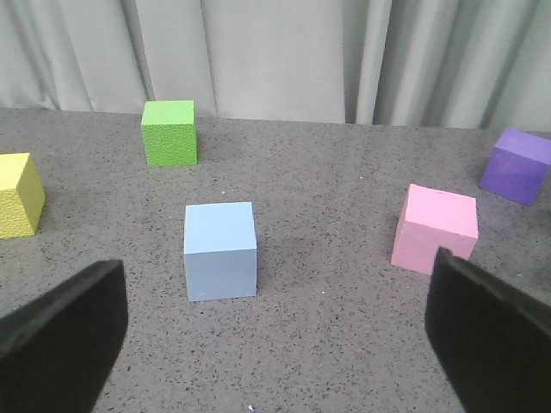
**Question:** Which is closer: the point at (213, 146), the point at (65, 355)? Tell me briefly.
**Answer:** It looks like the point at (65, 355) is nearer.

**Question:** Next: the point at (275, 248) or the point at (86, 369), which is closer to the camera? Tell me briefly.
**Answer:** The closer one is the point at (86, 369).

**Question:** Say the depth of the point at (157, 293). No need to be exact. Tell me briefly.
**Answer:** Its depth is about 38 cm.

**Question:** What distance separates the point at (161, 15) from the camera? No need to be exact. Tell me briefly.
**Answer:** Somewhere near 54 cm.

